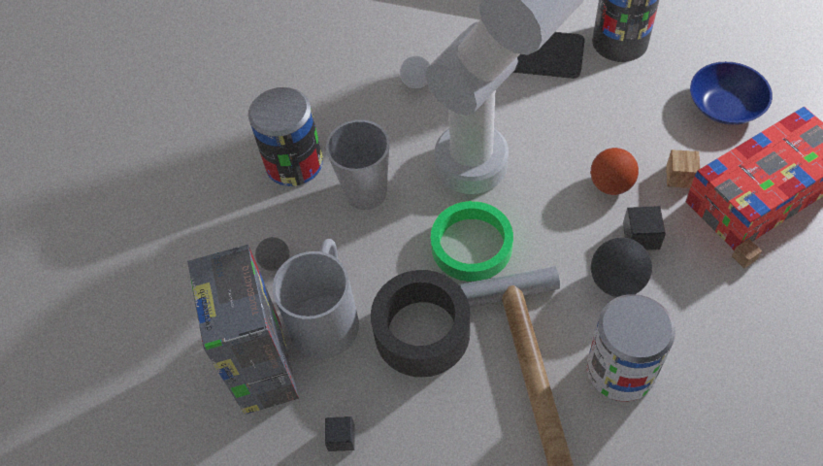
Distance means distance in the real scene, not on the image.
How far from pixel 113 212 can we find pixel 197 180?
11.1 cm

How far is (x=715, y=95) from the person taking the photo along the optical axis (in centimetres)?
113.0

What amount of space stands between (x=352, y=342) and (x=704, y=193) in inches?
17.24

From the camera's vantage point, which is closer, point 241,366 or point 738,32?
point 241,366

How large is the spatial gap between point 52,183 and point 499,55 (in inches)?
24.26

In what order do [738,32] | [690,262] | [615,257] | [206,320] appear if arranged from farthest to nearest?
[738,32]
[690,262]
[615,257]
[206,320]

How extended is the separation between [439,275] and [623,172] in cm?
25.3

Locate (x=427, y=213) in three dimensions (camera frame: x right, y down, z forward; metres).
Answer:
(0.020, -0.024, 1.064)

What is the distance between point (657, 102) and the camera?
44.68 inches

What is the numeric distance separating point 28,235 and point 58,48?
317mm

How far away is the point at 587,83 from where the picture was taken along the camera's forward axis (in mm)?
1158

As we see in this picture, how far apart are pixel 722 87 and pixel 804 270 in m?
0.274

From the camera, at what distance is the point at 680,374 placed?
3.075ft

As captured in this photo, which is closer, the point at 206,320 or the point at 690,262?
the point at 206,320

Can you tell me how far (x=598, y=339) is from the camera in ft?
2.825

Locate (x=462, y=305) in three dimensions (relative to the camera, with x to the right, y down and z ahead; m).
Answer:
(0.055, 0.078, 0.942)

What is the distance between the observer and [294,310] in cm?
99.2

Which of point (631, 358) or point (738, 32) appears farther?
point (738, 32)

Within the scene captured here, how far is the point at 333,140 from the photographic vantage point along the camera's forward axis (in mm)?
1019

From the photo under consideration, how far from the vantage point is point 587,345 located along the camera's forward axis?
0.961 metres

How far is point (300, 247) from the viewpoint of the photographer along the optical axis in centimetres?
104.9

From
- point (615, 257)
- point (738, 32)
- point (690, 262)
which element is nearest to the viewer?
point (615, 257)

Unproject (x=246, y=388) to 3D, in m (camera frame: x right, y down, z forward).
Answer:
(-0.168, 0.159, 0.889)
